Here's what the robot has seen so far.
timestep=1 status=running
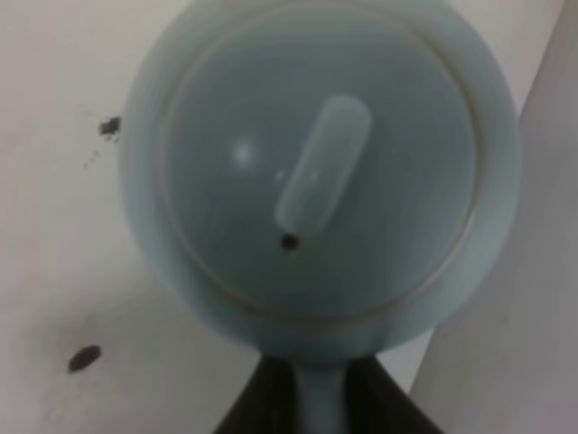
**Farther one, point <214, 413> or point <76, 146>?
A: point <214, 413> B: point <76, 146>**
A

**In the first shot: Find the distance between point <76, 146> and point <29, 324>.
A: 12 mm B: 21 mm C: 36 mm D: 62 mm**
D

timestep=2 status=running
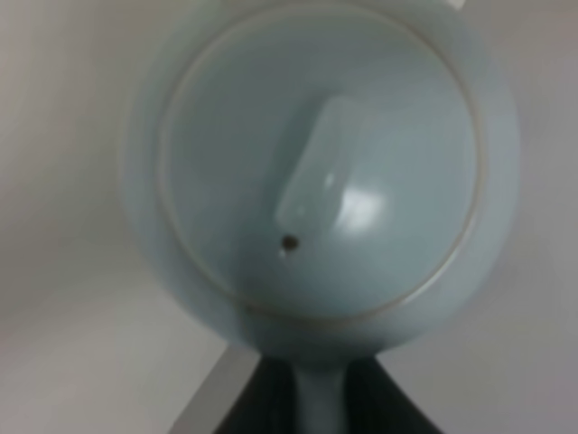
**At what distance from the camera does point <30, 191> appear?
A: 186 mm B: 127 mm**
A

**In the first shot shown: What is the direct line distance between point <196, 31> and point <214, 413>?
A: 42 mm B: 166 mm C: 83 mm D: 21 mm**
B

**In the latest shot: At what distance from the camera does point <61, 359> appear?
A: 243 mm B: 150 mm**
A

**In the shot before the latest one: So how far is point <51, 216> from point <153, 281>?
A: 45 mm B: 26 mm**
A

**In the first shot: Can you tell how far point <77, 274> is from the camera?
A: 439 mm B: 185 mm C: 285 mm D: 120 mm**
B

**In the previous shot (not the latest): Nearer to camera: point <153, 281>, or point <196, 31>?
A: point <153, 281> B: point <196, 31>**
B

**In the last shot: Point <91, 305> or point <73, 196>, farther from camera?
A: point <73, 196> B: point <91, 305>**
B

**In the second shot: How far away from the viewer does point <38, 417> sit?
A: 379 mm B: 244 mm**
B

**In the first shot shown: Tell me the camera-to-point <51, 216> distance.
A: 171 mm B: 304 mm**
A

